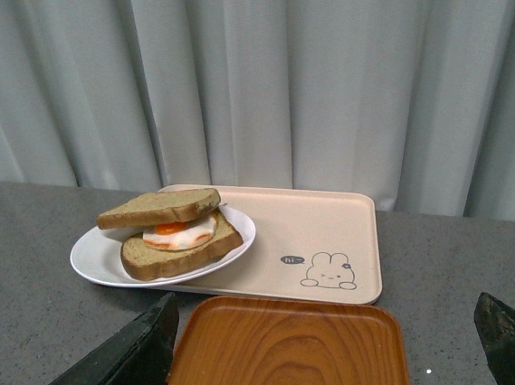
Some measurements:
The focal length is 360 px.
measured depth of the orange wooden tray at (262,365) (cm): 34.2
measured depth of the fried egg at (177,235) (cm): 42.0
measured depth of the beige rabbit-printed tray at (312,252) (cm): 49.4
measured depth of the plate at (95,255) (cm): 44.9
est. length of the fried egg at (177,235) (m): 0.082
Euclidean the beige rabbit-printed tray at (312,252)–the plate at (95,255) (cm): 27.8
